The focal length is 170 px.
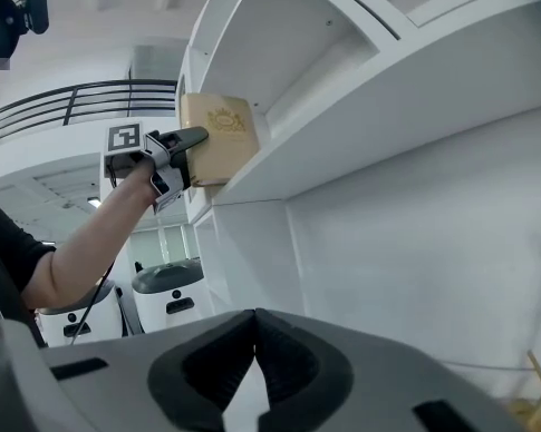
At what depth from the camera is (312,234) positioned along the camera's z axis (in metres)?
0.45

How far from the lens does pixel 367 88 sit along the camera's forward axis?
105 mm

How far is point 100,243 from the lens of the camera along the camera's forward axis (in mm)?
184

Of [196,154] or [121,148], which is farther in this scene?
[196,154]

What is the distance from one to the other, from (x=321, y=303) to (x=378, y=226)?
0.27 m

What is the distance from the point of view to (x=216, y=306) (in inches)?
22.92

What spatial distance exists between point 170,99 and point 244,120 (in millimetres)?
2620

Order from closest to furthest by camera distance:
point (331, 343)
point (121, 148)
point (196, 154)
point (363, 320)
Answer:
point (331, 343) → point (121, 148) → point (196, 154) → point (363, 320)

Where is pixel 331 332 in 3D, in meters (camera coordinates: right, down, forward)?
(0.032, 0.059, 0.073)

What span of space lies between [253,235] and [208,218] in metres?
0.14

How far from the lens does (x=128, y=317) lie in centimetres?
95.9

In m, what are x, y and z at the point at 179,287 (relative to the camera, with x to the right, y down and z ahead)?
(-0.524, 0.412, 0.834)

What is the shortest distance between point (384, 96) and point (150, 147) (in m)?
0.30

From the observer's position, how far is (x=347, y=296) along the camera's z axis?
378 millimetres

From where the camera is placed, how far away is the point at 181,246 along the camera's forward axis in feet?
17.87

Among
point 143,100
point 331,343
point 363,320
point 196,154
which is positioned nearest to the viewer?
point 331,343

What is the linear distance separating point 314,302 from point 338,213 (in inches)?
10.95

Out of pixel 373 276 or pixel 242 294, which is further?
pixel 242 294

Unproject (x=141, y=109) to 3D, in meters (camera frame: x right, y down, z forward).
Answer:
(-1.767, -1.549, 1.783)

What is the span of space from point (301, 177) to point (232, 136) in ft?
0.57

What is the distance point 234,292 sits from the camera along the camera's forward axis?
374mm

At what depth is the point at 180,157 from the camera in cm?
29.3

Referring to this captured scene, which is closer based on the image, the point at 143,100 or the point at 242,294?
the point at 242,294
